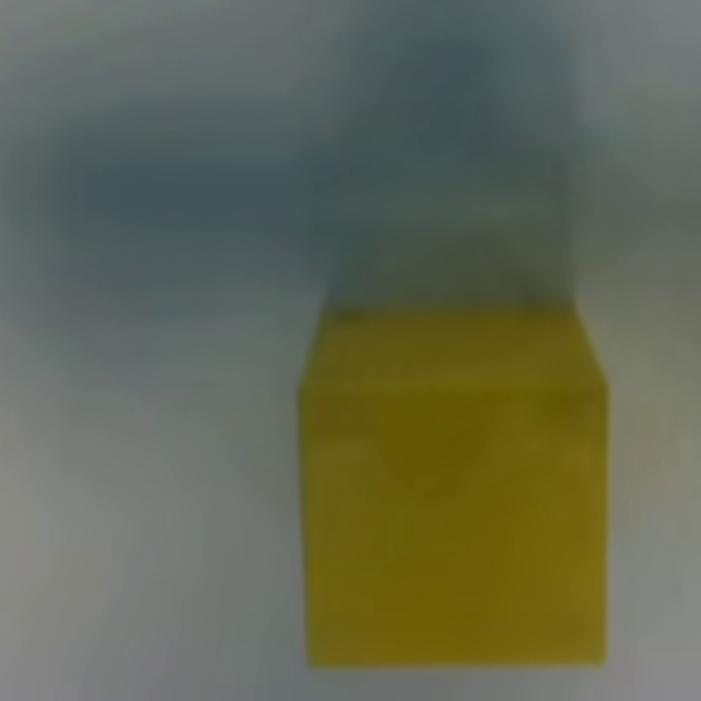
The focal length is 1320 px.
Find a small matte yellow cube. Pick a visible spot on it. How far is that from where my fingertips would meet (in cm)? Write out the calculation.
Where the fingertips would meet: at (480, 559), depth ≈ 12.4 cm
Small matte yellow cube: at (454, 426), depth ≈ 17.6 cm
Ahead = object depth - fingertip depth = 17.6 - 12.4 = 5.2 cm
Right of the fingertips ≈ -0.2 cm
Down from the fingertips ≈ -0.5 cm
Straight-line distance = sqrt(ahead^2 + right^2 + down^2) = sqrt(5.2^2 + (-0.2)^2 + (-0.5)^2) = 5.2 cm
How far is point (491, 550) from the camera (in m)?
0.18
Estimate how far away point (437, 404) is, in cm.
17.6
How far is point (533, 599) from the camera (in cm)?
18.0
